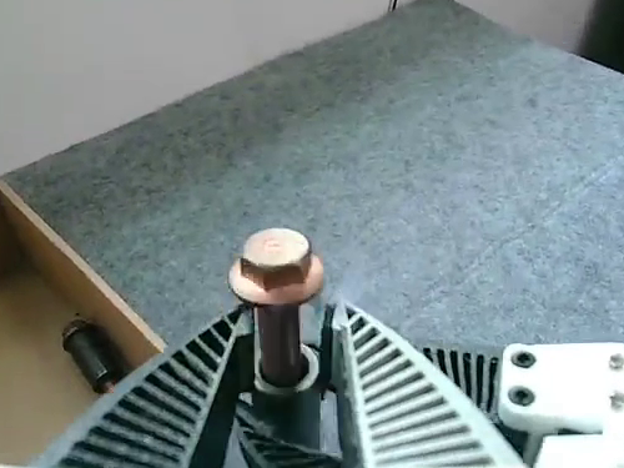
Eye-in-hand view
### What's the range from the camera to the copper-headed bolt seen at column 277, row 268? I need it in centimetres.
~10.9 centimetres.

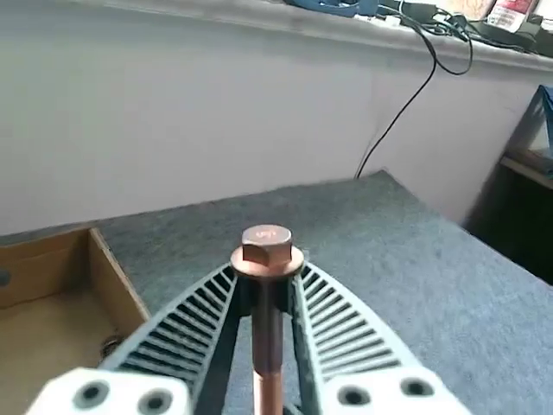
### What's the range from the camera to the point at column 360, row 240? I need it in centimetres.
~54.2 centimetres.

